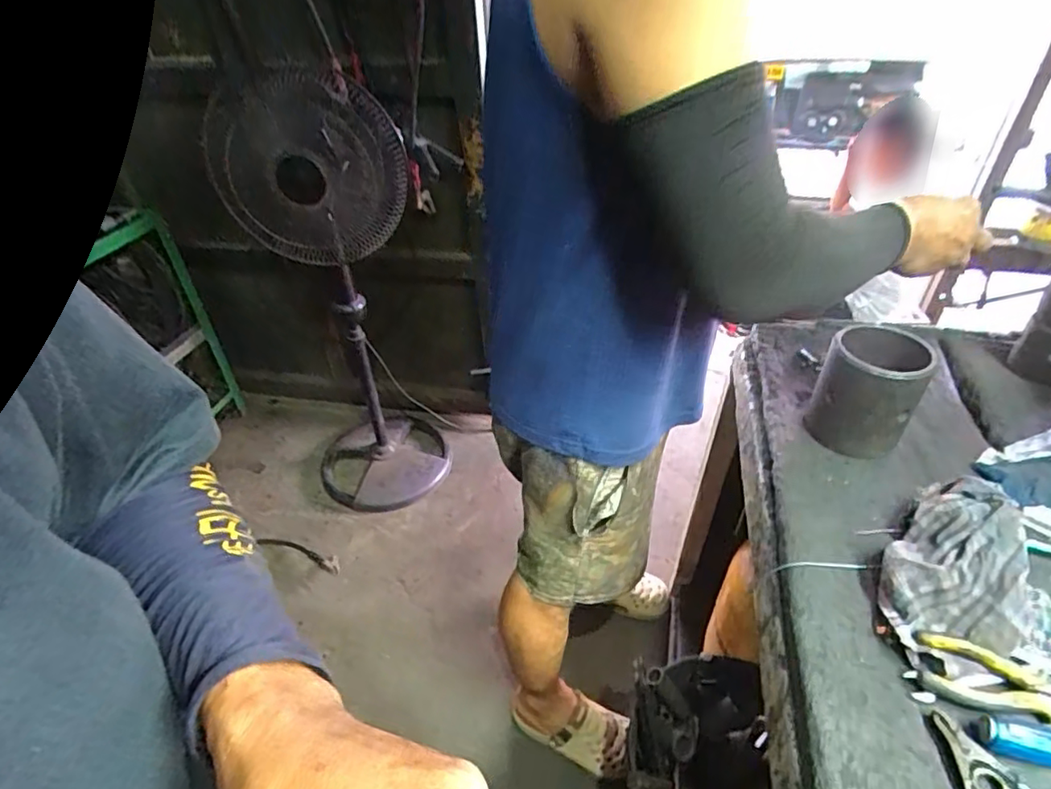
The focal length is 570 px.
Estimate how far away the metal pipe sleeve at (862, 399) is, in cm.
70.9
